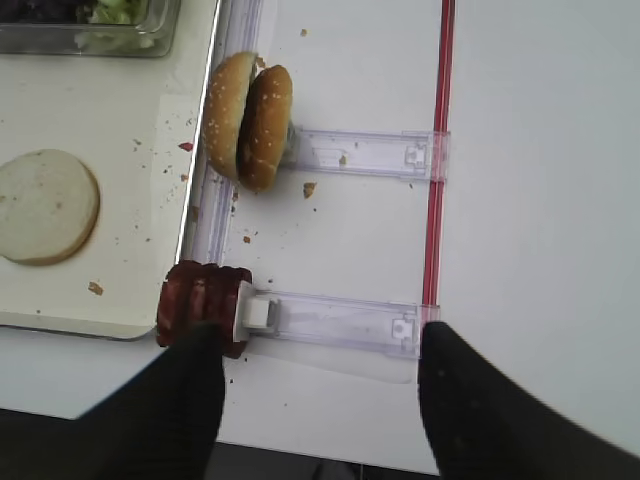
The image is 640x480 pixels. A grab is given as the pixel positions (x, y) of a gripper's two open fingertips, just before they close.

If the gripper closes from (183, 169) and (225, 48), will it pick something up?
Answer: No

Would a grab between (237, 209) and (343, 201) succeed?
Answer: No

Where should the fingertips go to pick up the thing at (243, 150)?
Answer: [[199, 112], [308, 127]]

